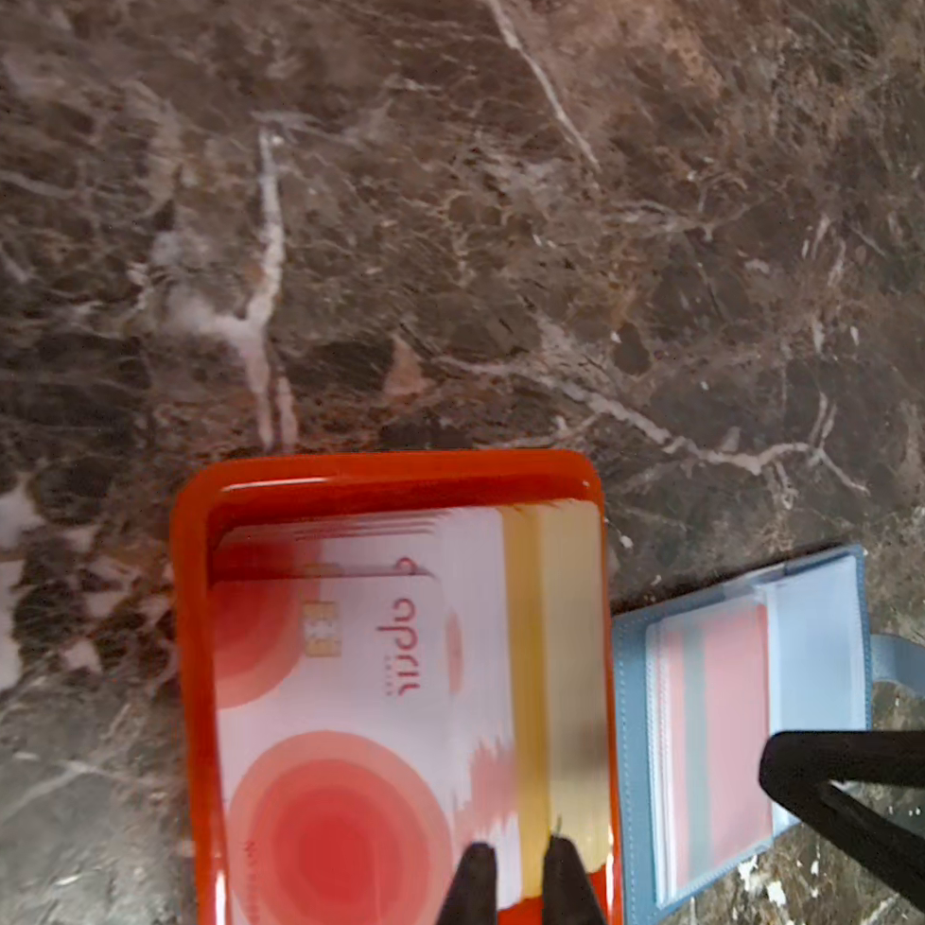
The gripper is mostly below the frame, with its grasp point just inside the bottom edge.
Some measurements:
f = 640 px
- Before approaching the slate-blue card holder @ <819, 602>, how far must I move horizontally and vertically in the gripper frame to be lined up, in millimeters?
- 133 mm right, then 66 mm down
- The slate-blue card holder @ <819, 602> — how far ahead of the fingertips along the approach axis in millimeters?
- approx. 162 mm
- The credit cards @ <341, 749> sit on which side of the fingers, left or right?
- left
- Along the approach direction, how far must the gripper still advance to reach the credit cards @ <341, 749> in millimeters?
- approx. 40 mm
